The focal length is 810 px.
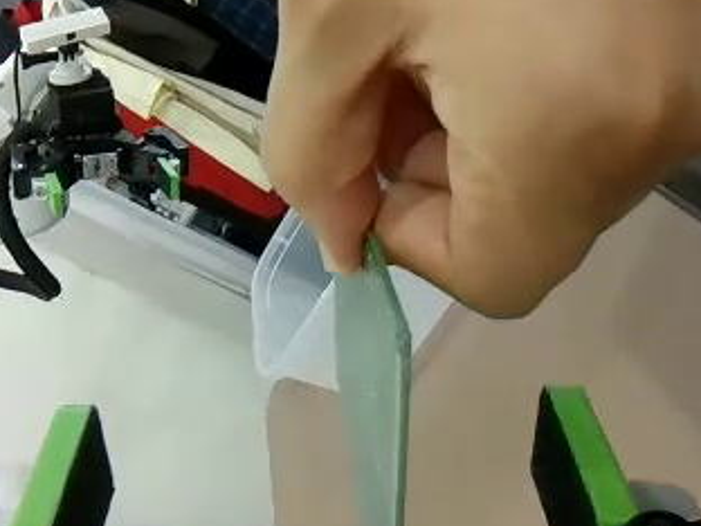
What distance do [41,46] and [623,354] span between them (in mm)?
508

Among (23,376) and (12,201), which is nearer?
(12,201)

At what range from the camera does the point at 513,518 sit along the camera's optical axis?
0.45 metres

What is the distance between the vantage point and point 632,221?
476 millimetres

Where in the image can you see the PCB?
(378, 387)

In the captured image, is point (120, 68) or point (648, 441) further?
point (120, 68)

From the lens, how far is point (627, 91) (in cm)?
12.2

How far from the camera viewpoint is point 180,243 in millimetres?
2172

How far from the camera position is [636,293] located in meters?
0.44

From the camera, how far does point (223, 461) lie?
198.9cm

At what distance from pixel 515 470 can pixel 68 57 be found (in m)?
0.50

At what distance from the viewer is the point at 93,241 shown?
6.297 ft

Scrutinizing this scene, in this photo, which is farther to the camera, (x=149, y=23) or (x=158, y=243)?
(x=158, y=243)

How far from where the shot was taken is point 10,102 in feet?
2.23

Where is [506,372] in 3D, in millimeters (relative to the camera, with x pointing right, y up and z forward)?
(103, -73, 527)

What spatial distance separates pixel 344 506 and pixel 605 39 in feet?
1.84

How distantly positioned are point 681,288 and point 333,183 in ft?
0.99

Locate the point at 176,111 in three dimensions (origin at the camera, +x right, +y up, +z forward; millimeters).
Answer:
(-391, 338, 1772)
